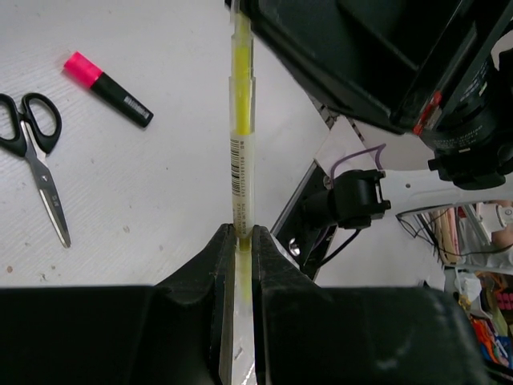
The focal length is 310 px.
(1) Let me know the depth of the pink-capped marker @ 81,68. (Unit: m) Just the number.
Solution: 0.342
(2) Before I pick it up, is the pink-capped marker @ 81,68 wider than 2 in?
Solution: No
